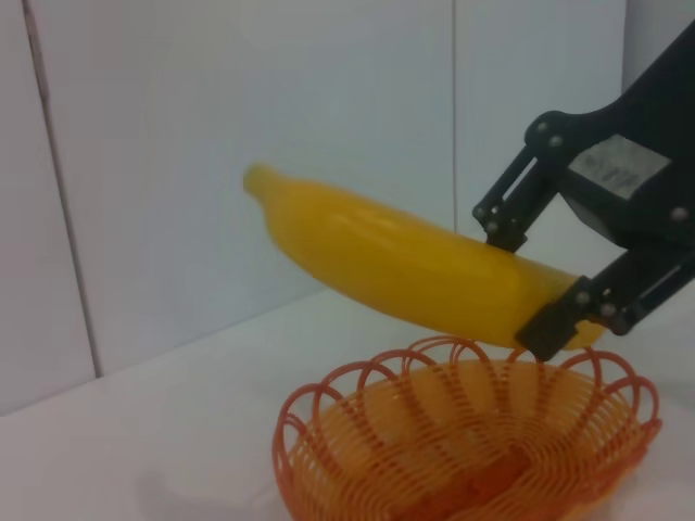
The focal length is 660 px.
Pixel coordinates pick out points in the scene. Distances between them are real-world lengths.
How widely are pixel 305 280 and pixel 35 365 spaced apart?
21.7 cm

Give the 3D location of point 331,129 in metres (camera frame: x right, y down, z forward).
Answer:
(-0.007, -0.108, 0.533)

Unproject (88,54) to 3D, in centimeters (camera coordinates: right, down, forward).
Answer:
(-14.7, -12.2, 39.0)

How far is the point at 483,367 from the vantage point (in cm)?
34.4

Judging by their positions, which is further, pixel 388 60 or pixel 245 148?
pixel 388 60

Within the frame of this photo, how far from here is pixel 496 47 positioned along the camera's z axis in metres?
0.670

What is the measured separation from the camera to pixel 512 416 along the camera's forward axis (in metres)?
0.336

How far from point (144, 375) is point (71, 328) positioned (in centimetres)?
5.8

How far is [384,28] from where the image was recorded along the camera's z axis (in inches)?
21.84

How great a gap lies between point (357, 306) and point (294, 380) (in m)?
0.125

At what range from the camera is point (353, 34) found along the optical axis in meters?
0.531

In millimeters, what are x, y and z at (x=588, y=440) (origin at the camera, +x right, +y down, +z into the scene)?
(115, 82, 310)

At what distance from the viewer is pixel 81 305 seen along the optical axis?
418mm

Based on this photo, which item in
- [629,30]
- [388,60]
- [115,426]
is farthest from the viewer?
[629,30]

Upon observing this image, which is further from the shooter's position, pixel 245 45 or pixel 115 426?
pixel 245 45

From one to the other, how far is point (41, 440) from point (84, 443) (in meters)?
0.027

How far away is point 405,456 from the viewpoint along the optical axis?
0.308 metres

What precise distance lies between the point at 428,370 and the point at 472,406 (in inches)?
1.19

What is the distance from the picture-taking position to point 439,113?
62.5cm

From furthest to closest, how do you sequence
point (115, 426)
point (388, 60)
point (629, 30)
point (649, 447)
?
point (629, 30) → point (388, 60) → point (115, 426) → point (649, 447)

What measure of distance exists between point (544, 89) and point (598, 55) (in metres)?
0.129

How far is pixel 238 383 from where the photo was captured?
1.391 ft
